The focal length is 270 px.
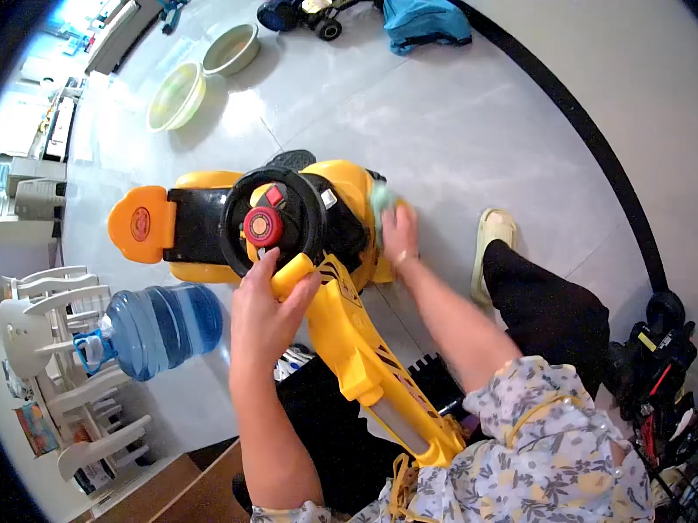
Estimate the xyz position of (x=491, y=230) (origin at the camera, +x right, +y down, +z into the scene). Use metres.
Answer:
(0.338, -0.075, 0.572)

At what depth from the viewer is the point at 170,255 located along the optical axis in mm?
557

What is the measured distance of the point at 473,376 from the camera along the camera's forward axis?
28.1 centimetres

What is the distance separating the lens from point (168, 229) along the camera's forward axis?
21.40 inches

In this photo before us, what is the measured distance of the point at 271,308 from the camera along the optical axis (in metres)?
0.243

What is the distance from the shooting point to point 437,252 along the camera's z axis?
0.659m

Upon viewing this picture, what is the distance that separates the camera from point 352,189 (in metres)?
0.503

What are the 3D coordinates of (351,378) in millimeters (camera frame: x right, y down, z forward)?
(1, 114, 245)

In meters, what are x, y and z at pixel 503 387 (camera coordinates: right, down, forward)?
(0.155, 0.129, 0.218)

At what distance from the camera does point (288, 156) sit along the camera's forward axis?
0.677m

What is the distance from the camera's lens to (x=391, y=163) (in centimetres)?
68.6

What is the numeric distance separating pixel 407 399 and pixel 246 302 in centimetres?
19.4

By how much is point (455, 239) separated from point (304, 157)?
45.2 centimetres

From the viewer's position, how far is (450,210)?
0.645 meters
